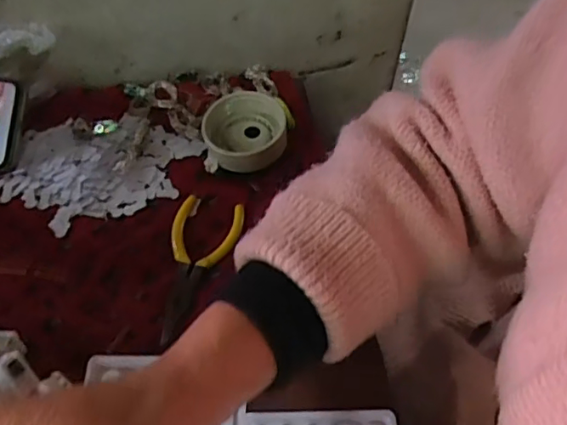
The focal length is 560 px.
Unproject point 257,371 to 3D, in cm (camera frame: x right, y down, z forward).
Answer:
(-1.2, 7.5, 26.2)

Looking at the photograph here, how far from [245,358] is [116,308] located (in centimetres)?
15.7

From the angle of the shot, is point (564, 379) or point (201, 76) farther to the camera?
point (201, 76)

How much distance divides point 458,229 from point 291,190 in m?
0.099

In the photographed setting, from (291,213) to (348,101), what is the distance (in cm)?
35.4

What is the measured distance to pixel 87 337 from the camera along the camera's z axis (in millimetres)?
364

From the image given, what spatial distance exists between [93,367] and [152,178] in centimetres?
16.5

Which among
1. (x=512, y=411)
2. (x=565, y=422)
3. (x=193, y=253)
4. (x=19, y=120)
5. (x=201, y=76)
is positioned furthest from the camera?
(x=201, y=76)

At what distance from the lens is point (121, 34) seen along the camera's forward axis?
527mm

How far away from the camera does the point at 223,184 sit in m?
0.449

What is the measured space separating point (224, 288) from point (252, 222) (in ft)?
0.207

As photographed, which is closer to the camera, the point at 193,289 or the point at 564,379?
the point at 564,379

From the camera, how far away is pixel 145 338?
1.213 feet

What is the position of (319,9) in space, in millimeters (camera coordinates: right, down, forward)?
(33, -188, 519)

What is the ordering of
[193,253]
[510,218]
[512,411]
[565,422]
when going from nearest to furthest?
[565,422] < [512,411] < [510,218] < [193,253]

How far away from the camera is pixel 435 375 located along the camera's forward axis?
1.398 ft

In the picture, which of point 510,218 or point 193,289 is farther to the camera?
point 193,289

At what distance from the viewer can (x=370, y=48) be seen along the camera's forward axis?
56.6cm

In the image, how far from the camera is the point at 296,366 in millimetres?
434

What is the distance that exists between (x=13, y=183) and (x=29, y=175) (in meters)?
0.013

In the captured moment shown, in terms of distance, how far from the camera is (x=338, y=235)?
0.290 m

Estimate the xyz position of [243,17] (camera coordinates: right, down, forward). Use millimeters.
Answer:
(-38, -186, 535)

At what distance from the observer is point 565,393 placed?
238 millimetres
